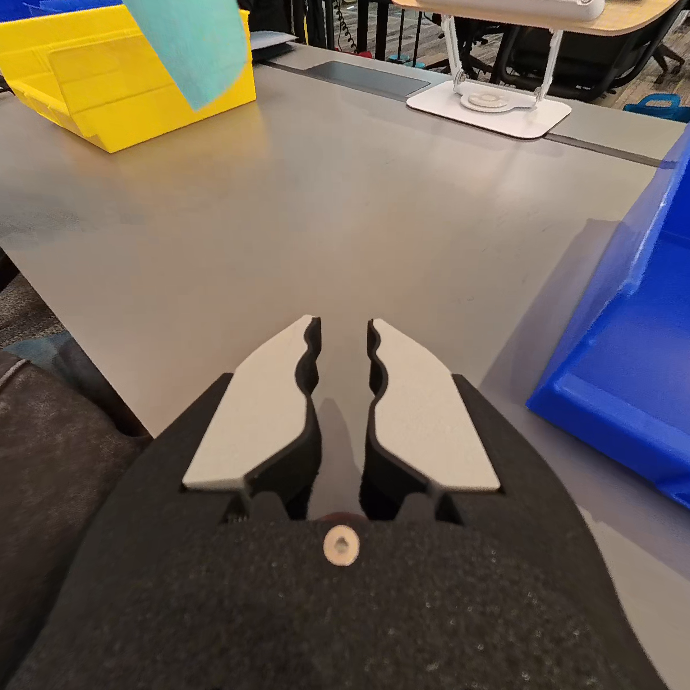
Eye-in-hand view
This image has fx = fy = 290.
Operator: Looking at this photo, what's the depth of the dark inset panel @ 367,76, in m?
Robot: 0.577 metres
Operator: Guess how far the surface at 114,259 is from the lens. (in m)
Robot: 0.273 metres
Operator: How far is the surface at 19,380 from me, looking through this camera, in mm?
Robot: 225 millimetres
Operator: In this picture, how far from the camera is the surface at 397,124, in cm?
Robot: 44.3 centimetres
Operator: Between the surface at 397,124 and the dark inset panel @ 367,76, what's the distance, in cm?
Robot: 24.2 centimetres
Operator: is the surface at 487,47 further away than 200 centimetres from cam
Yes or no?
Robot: yes
